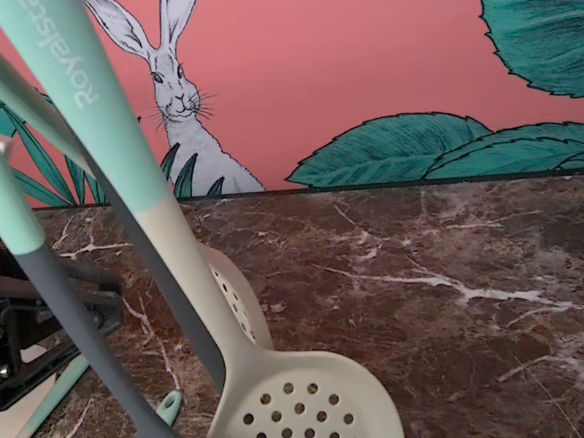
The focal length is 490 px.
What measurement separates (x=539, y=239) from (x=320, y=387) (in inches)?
13.67

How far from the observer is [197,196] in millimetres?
730

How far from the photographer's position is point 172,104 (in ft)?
2.095

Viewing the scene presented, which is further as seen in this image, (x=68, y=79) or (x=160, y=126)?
(x=160, y=126)

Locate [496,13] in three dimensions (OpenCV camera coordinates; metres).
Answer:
(0.188, -0.185, 0.514)

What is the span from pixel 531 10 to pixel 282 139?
282 millimetres

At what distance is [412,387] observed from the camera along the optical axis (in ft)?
1.404

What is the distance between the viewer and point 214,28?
56.4 centimetres

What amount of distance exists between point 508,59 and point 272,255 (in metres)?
0.301

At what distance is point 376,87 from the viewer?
22.82 inches

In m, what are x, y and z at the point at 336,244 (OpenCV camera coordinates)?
(0.042, 0.024, 0.560)

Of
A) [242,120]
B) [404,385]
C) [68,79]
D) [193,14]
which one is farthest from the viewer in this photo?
[242,120]

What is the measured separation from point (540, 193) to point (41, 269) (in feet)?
1.709

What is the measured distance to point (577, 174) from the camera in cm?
56.7

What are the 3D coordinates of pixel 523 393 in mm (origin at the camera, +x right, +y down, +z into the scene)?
(162, 117, 412)

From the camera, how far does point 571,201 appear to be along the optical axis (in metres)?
0.534

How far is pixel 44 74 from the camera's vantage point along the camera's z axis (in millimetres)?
115

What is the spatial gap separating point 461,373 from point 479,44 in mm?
300

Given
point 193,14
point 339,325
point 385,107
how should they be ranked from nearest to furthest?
point 339,325 < point 193,14 < point 385,107

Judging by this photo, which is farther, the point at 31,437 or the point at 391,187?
the point at 391,187

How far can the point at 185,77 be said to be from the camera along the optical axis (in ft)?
1.997

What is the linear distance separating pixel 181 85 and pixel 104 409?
14.67 inches

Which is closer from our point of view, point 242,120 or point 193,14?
point 193,14
